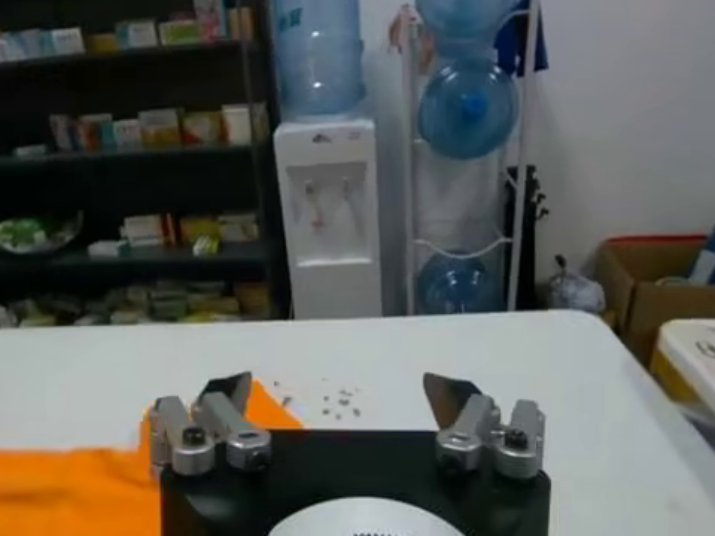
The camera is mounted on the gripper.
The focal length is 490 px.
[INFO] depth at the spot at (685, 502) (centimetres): 35
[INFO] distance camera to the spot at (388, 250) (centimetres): 198
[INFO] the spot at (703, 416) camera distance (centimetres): 42
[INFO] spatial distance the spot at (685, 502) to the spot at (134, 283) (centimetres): 201
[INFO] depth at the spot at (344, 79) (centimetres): 145
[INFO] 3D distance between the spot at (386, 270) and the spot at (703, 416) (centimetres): 160
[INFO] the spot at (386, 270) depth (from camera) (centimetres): 201
